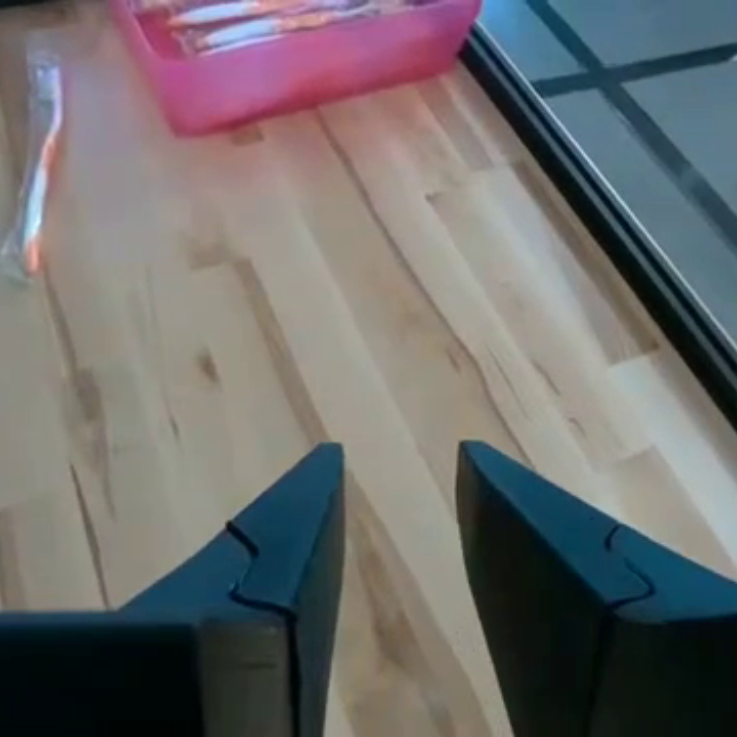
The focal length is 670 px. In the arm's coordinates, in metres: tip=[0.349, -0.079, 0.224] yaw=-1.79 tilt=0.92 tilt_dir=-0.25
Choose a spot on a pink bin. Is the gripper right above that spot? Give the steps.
Pink bin: at (283, 74)
Going straight down, the gripper lands at: (349, 669)
Gap right in the picture ≈ -0.049 m
Gap up in the picture ≈ 0.368 m
Picture right, in the arm's axes = (cos(yaw), sin(yaw)) = (cos(-1.79), sin(-1.79)) = (-0.217, -0.976)
Picture up, in the arm's axes = (-sin(yaw), cos(yaw)) = (0.976, -0.217)
Move = gap right * picture right + gap up * picture up = -0.049 * (-0.217, -0.976) + 0.368 * (0.976, -0.217) = (0.370, -0.032) m
New position = tip + move = (0.349, -0.079) + (0.370, -0.032) = (0.719, -0.111) m
Distance to move = sqrt(0.370^2 + (-0.032)^2) = 0.371 m
Lined up (within 0.02 m)? 0.371 >= 0.02, so no
